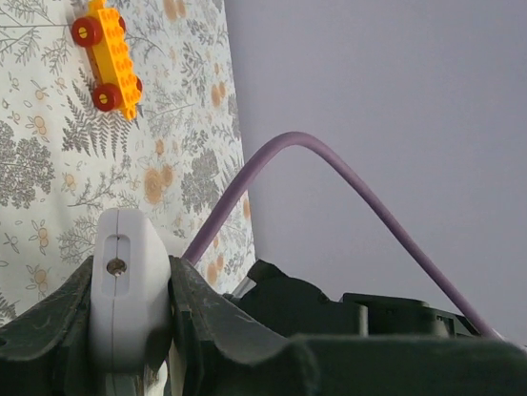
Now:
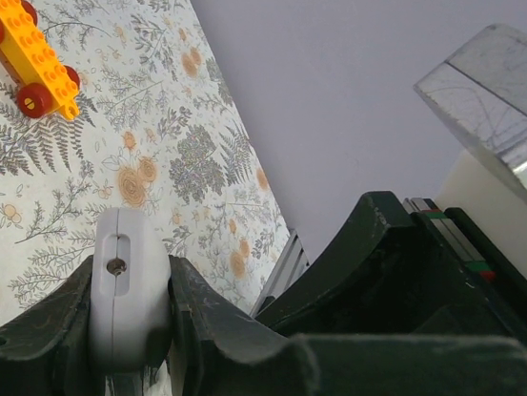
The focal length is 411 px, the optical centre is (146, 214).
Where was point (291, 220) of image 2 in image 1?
[260, 252]
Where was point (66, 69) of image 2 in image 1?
[136, 79]
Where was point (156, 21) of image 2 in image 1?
[200, 52]
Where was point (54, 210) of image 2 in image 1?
[98, 188]
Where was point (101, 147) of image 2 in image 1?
[139, 147]
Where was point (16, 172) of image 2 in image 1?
[80, 150]
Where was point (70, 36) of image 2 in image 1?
[138, 49]
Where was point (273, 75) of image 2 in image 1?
[279, 124]
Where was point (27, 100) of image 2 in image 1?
[102, 95]
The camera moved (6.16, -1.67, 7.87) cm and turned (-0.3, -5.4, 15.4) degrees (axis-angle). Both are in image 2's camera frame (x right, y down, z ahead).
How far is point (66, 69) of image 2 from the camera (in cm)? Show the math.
Same point in image 1: (136, 79)
Lens distortion: small
With the camera's turn undone = (136, 79) rotated by (0.3, 5.4, -15.4) degrees = (139, 79)
Parallax in x = 139 - 66 = 73 px
Pixels from centre = 139 - 146 = -7 px
Depth = (focal length * move right - pixels from centre * move ahead) / parallax = (411 * 6.16 - (-7) * 7.87) / 73 = (2531.76 - (-55.09)) / 73 = 2586.85 / 73 = 35.4 cm
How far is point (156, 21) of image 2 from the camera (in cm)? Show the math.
Same point in image 1: (200, 52)
Lens distortion: small
With the camera's turn undone = (200, 52) rotated by (0.3, 5.4, -15.4) degrees = (193, 34)
Parallax in x = 193 - 156 = 37 px
Pixels from centre = 193 - 146 = 47 px
Depth = (focal length * move right - pixels from centre * move ahead) / parallax = (411 * 6.16 - 47 * 7.87) / 37 = (2531.76 - 369.89) / 37 = 2161.87 / 37 = 58.4 cm
